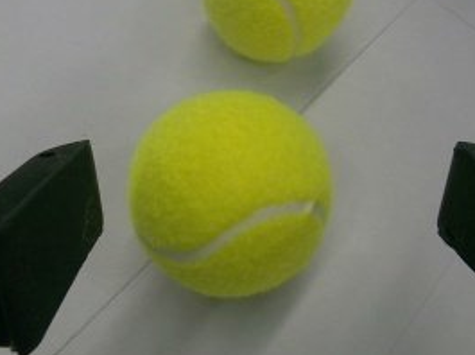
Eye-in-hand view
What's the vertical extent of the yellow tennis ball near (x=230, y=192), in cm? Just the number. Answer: 6.3
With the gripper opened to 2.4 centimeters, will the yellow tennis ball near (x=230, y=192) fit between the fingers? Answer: No
